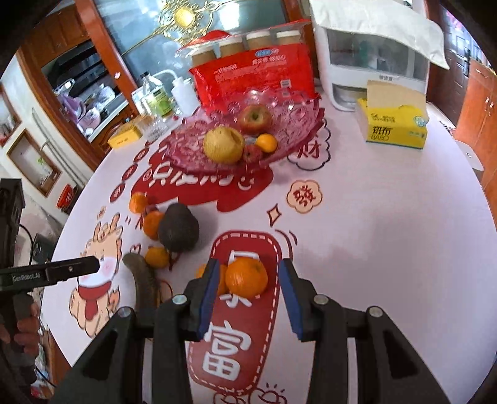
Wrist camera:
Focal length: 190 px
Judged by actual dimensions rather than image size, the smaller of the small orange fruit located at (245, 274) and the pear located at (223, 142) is the small orange fruit.
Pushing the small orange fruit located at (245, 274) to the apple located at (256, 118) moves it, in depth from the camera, farther
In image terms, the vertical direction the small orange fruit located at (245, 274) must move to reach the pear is up.
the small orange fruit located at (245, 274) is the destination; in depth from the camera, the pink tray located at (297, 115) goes closer
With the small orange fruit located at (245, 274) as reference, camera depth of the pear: farther.
